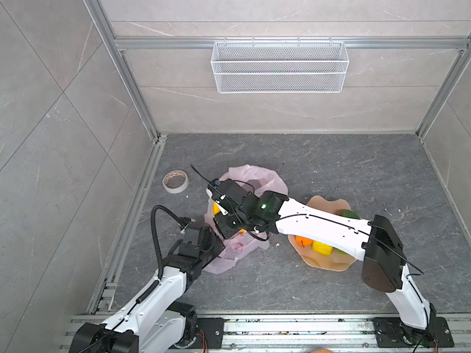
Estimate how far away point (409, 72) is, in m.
1.033
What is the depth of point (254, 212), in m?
0.580
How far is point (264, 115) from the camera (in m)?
1.189
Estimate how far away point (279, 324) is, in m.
0.783
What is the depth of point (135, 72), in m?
1.036
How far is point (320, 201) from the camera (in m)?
0.956
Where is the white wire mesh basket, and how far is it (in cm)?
(240, 71), 89.8 cm
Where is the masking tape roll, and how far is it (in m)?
(170, 173), 1.073 m
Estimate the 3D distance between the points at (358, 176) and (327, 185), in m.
0.131
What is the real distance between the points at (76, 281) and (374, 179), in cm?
101.9
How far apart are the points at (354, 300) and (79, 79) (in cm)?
100.7
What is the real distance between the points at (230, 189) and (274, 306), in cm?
41.5
